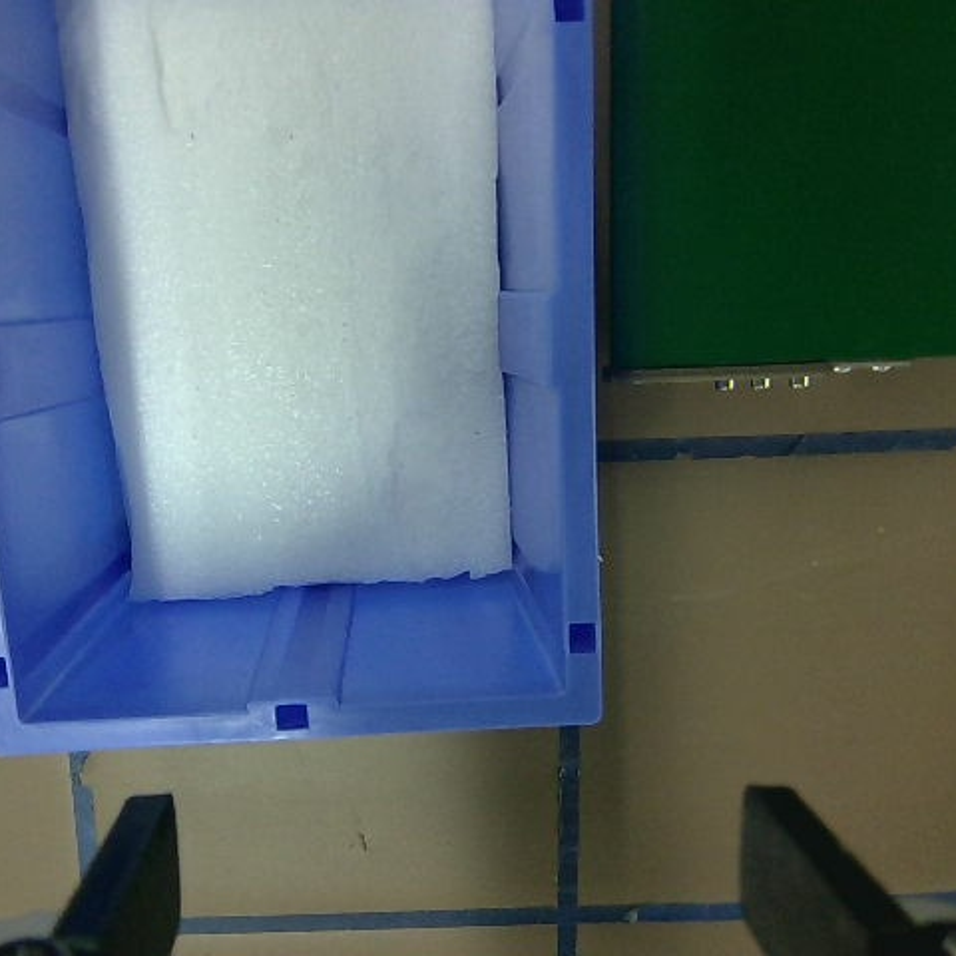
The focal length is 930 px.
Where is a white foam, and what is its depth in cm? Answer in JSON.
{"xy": [287, 158], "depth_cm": 37.4}
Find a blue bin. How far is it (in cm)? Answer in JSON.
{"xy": [84, 668], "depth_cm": 35.1}
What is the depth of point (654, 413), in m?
0.422
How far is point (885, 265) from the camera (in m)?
0.344
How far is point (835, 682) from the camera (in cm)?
45.3
